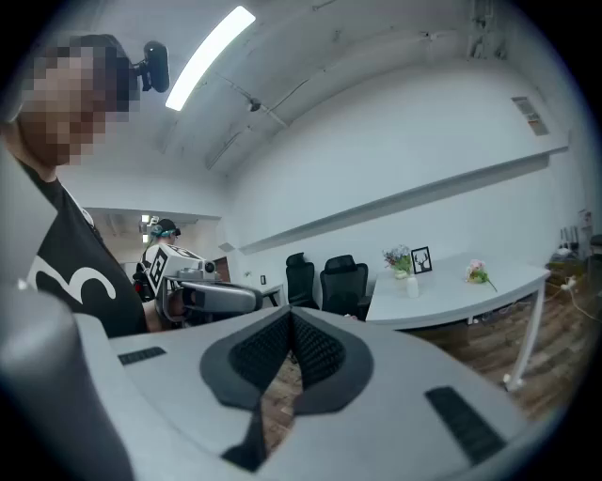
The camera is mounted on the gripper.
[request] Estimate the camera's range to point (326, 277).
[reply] about 1.49 m
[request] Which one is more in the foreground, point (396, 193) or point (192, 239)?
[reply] point (396, 193)
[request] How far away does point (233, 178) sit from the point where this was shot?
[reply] about 2.60 m
